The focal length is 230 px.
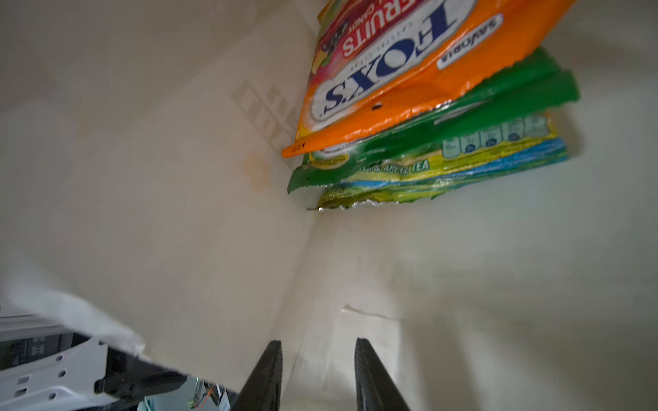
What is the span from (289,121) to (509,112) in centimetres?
14.2

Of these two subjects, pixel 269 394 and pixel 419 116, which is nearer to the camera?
pixel 269 394

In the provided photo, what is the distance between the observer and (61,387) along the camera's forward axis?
0.24 meters

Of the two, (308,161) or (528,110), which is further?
(308,161)

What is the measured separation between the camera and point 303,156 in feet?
0.61

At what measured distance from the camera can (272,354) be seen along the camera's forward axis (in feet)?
0.27

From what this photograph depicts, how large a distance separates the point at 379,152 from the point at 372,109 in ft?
0.07

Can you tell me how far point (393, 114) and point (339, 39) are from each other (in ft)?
0.27

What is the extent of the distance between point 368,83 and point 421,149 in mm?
46

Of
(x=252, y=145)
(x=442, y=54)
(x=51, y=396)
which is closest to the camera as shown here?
(x=442, y=54)

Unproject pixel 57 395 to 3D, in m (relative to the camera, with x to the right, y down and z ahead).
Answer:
(-0.280, 0.175, 0.246)

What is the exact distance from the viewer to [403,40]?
0.12 m

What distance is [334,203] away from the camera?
162 mm

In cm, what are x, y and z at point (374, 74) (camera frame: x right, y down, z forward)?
(3.1, -7.5, 12.6)

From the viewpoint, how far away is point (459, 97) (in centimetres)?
9.9

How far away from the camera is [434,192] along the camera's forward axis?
13.1 centimetres

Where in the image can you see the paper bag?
(160, 213)

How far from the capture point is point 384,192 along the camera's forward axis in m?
0.14
